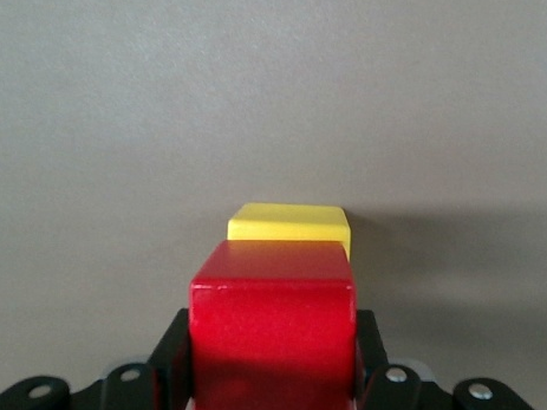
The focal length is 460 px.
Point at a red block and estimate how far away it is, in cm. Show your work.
Location: (272, 303)
Edge pixels: (191, 337), (355, 337)
Span in pixels = 355 - 191 = 164 px
True span ≈ 4.9 cm
Depth = focal length * true span / span in pixels = 460 * 4.9 / 164 = 13.7 cm
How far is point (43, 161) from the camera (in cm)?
23.2
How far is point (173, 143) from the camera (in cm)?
23.0
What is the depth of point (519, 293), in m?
0.233
